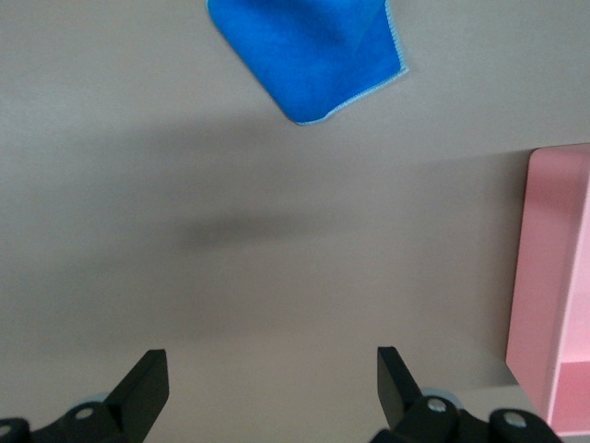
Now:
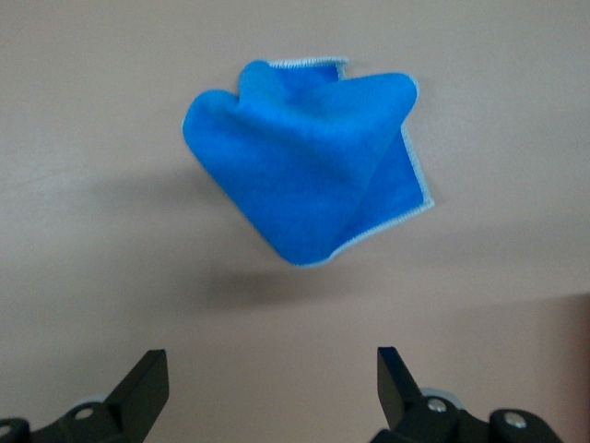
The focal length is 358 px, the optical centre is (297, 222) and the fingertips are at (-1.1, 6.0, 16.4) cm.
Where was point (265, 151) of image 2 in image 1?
[277, 21]
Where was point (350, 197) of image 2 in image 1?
[343, 57]
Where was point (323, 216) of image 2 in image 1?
[321, 77]
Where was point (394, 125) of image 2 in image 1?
out of view
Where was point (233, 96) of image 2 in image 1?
out of view
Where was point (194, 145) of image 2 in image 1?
[218, 17]
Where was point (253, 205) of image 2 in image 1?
[266, 69]
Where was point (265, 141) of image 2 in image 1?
[277, 11]
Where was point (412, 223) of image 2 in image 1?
[391, 89]
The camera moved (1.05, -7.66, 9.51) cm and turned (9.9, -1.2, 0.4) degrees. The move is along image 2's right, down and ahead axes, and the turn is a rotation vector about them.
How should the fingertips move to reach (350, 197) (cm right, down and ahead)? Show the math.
Match in image 1: (343, 57)
Lens distortion: small
Corrected for the turn = (343, 57) rotated by (-9.9, 1.2, -0.4) degrees = (347, 126)
Parallax in y = 126 - 197 = -71 px
Pixels from centre = 126 - 222 = -96 px
Depth = (focal length * move down - pixels from centre * move ahead) / parallax = (358 * (-7.66) - (-96) * 9.51) / (-71) = (-2742.28 - (-912.96)) / (-71) = -1829.32 / (-71) = 25.8 cm
Right of the camera = (x - centre x) * depth / focal length = (350 - 297) * 25.8 / 358 = 3.8 cm
Down from the camera = (y - centre y) * depth / focal length = (197 - 222) * 25.8 / 358 = -1.8 cm
Offset = (right, down, depth) - fingertips = (3.8, -1.8, 25.8) - (-1.1, 6.0, 16.4) = (4.9, -7.8, 9.4) cm
Would the fingertips close on that exact spot? no
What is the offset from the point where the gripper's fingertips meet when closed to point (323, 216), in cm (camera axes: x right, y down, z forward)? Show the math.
Match in image 1: (321, 77)
Lens distortion: small
Corrected for the turn = (321, 77) rotated by (-9.9, 1.2, -0.4) degrees = (326, 145)
Parallax in y = 145 - 216 = -71 px
Pixels from centre = 145 - 222 = -77 px
Depth = (focal length * move down - pixels from centre * move ahead) / parallax = (358 * (-7.66) - (-77) * 9.51) / (-71) = (-2742.28 - (-732.27)) / (-71) = -2010.01 / (-71) = 28.3 cm
Right of the camera = (x - centre x) * depth / focal length = (323 - 297) * 28.3 / 358 = 2.1 cm
Down from the camera = (y - centre y) * depth / focal length = (216 - 222) * 28.3 / 358 = -0.5 cm
Offset = (right, down, depth) - fingertips = (2.1, -0.5, 28.3) - (-1.1, 6.0, 16.4) = (3.2, -6.5, 11.9) cm
Would the fingertips close on that exact spot? no
